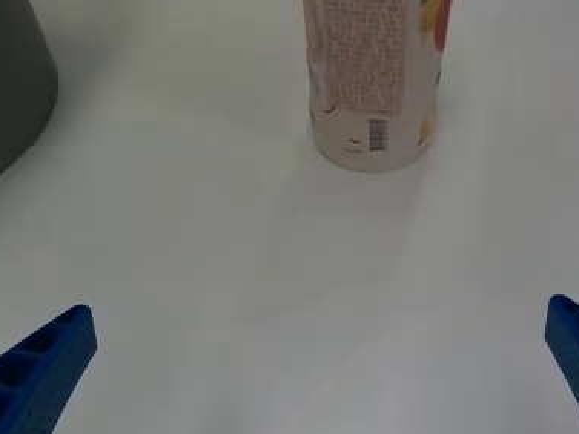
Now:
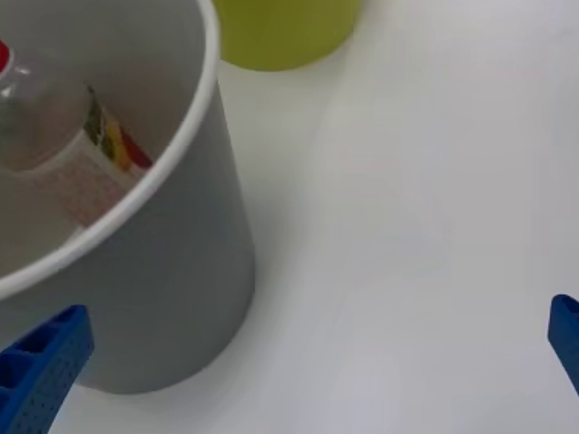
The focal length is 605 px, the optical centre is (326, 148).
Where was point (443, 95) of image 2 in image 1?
out of view
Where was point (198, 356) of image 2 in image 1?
out of view
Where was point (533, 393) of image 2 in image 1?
[362, 246]
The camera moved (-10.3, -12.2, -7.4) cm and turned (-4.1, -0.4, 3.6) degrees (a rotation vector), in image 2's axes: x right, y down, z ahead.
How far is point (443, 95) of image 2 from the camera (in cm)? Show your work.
Same point in image 1: out of view, so can't triangulate
Depth ≈ 48.6 cm
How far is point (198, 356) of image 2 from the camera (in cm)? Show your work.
Same point in image 1: out of view, so can't triangulate
Depth ≈ 35.9 cm
